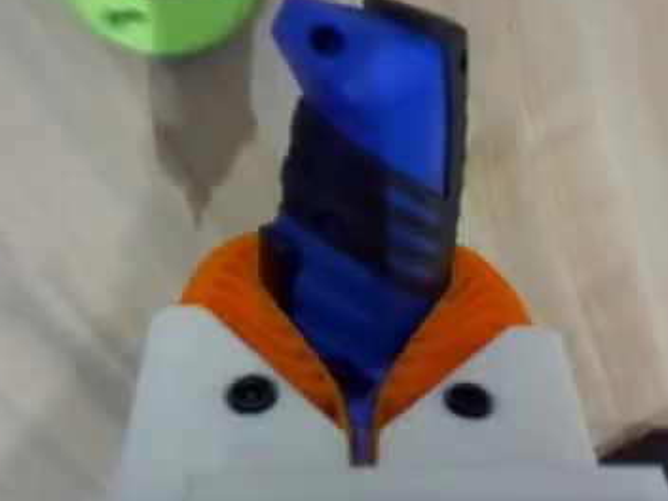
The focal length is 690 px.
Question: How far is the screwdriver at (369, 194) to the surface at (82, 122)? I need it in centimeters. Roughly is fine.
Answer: about 22 centimetres

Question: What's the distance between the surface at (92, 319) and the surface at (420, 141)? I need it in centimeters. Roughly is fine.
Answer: about 28 centimetres

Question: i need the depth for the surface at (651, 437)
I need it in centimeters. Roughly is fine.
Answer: about 57 centimetres

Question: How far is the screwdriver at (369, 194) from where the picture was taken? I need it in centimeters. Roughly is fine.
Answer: about 17 centimetres

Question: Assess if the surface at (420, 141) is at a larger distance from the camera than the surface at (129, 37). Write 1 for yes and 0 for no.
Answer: 0

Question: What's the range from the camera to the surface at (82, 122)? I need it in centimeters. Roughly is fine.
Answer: about 34 centimetres

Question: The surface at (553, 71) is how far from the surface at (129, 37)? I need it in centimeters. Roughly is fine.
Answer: about 24 centimetres

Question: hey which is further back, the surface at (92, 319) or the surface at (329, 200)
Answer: the surface at (92, 319)

